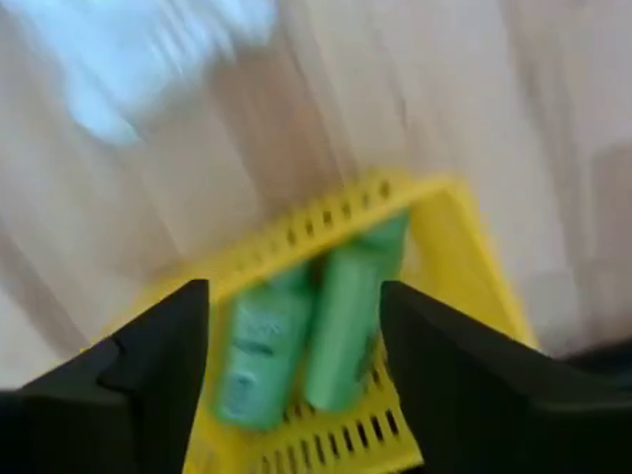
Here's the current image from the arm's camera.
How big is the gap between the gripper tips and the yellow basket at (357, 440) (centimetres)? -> 12.9
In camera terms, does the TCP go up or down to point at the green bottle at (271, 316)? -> down
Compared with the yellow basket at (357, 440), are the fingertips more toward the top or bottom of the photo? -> top
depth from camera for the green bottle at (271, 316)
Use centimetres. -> 17.7
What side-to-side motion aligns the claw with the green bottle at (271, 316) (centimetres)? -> left by 0.3
